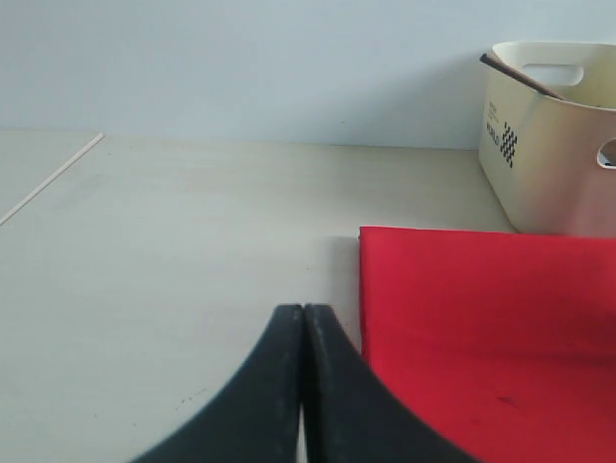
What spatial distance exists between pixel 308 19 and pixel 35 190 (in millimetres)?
376

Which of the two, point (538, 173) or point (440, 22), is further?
point (440, 22)

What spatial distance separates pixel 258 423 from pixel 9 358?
35.8cm

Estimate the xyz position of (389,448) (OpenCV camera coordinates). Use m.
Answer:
(0.010, 0.028, 0.064)

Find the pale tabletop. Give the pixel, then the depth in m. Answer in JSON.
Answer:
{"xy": [166, 241], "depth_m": 0.477}

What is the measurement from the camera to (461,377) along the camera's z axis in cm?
32.6

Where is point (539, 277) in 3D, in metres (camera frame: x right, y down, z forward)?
(0.183, 0.036, 0.394)

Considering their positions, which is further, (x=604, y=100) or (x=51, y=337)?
(x=604, y=100)

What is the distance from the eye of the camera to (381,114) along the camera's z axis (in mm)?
639

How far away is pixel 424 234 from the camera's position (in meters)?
0.432

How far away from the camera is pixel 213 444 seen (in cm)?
6.4

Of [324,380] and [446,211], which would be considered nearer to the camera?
[324,380]

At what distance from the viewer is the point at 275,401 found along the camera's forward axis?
0.250 ft

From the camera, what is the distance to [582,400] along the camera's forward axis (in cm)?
31.3

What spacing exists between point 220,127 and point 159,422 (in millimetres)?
444

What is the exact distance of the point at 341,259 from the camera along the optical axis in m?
0.454

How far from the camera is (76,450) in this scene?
0.297 metres

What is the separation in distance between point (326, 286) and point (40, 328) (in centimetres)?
22.7
